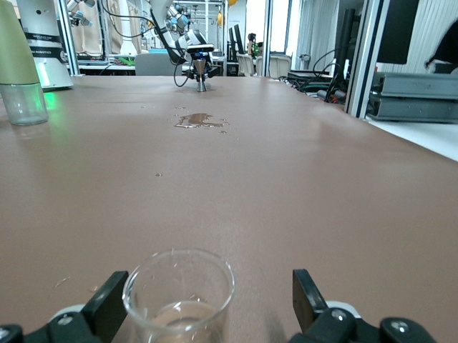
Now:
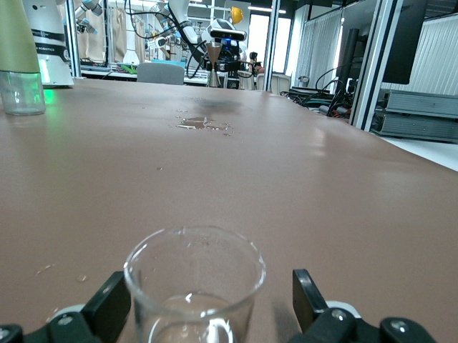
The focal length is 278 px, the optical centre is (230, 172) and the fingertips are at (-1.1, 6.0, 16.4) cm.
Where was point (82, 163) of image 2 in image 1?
[87, 174]
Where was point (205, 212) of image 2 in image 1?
[201, 218]
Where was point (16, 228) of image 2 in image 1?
[33, 245]
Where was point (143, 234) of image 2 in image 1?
[144, 243]
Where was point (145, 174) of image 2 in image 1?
[145, 181]
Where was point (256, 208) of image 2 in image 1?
[250, 210]
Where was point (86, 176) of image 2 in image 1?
[92, 187]
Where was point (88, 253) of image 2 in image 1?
[97, 265]
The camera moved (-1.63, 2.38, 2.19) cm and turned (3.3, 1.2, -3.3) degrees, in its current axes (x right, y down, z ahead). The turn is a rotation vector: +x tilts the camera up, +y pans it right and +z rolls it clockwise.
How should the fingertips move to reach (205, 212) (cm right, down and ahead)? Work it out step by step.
In image 1: (201, 218)
Lens distortion: small
With the camera's turn undone = (201, 218) rotated by (-3.3, -1.2, 3.3) degrees = (192, 233)
Disparity in y = 233 - 212 = 21 px
Pixels from centre = 233 - 172 = 61 px
Depth = (focal length * move down - pixels from centre * move ahead) / disparity = (278 * 2.38 - 61 * 2.19) / 21 = (661.64 - 133.59) / 21 = 528.05 / 21 = 25.1 cm
Right of the camera = (x - centre x) * depth / focal length = (205 - 230) * 25.1 / 278 = -2.3 cm
Down from the camera = (y - centre y) * depth / focal length = (212 - 172) * 25.1 / 278 = 3.6 cm
Offset = (right, down, depth) - fingertips = (-2.3, 3.6, 25.1) - (-1.1, 6.0, 16.4) = (-1.2, -2.4, 8.7) cm
Between the fingers? no
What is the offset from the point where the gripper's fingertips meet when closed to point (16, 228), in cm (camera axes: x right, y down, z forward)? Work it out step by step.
In image 1: (33, 245)
Lens distortion: small
With the camera's turn undone = (33, 245) rotated by (-3.3, -1.2, 3.3) degrees = (16, 252)
Disparity in y = 252 - 228 = 24 px
Pixels from centre = 252 - 172 = 80 px
Depth = (focal length * move down - pixels from centre * move ahead) / disparity = (278 * 2.38 - 80 * 2.19) / 24 = (661.64 - 175.2) / 24 = 486.44 / 24 = 20.3 cm
Right of the camera: about -15.9 cm
Down from the camera: about 4.1 cm
Offset = (right, down, depth) - fingertips = (-15.9, 4.1, 20.3) - (-1.1, 6.0, 16.4) = (-14.8, -1.9, 3.9) cm
Between the fingers? no
